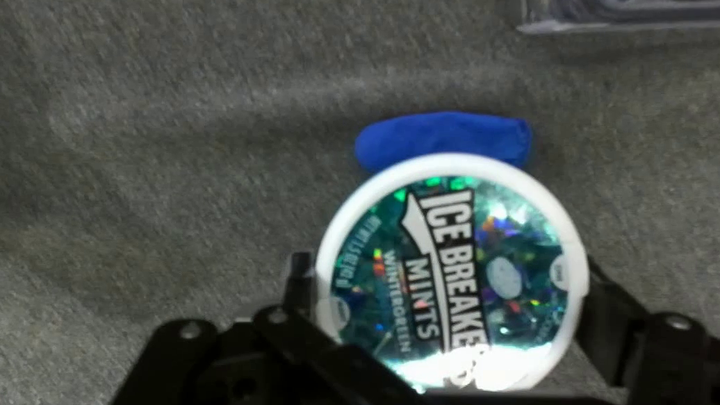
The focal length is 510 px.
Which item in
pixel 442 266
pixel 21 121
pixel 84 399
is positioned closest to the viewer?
pixel 442 266

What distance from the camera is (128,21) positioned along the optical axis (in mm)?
186

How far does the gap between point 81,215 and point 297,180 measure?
0.282 ft

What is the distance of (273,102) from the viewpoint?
19.3 centimetres

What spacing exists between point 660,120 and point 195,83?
178mm

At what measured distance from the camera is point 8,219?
19.8 centimetres

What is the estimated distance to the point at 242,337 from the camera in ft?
0.38

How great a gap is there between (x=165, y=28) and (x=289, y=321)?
12.8 cm

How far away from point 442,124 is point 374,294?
0.230 ft

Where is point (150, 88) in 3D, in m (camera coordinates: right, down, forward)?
(-0.078, -0.042, 0.191)

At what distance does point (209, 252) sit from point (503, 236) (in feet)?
0.39

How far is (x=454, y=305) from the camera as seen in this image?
0.476ft

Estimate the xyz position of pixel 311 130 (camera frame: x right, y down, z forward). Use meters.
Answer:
(-0.019, -0.027, 0.196)

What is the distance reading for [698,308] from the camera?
0.22 meters

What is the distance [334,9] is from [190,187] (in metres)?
0.09

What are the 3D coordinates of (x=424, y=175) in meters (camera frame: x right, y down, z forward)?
(0.018, -0.007, 0.141)

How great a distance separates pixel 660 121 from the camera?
0.658 ft

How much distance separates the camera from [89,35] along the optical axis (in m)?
0.19

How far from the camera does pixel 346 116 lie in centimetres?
19.5

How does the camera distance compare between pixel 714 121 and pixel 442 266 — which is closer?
pixel 442 266

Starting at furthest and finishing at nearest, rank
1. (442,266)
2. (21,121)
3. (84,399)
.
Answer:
(84,399) > (21,121) > (442,266)

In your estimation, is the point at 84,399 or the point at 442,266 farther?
the point at 84,399
